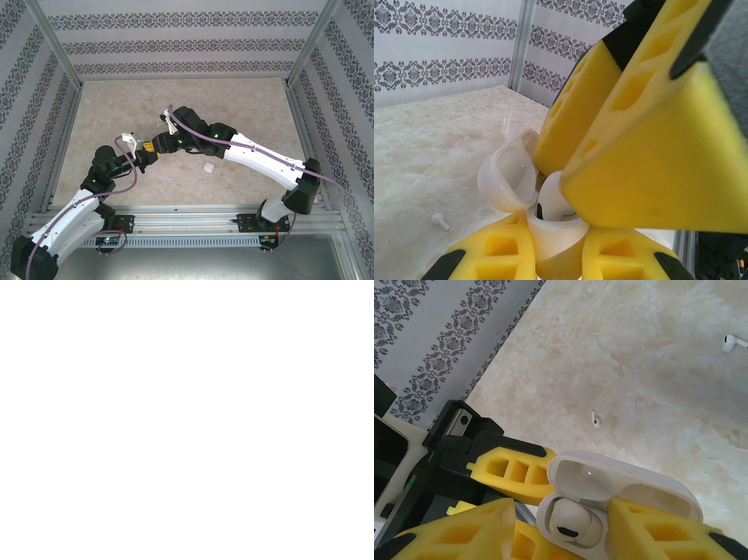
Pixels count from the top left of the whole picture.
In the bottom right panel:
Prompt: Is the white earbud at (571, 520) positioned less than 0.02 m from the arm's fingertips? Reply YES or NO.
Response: YES

